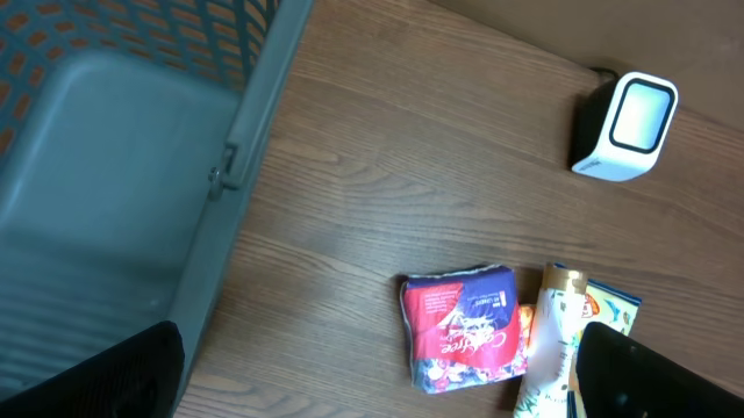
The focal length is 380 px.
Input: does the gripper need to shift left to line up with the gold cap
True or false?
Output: false
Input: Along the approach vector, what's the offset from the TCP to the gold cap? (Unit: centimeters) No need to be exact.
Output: approx. 28 cm
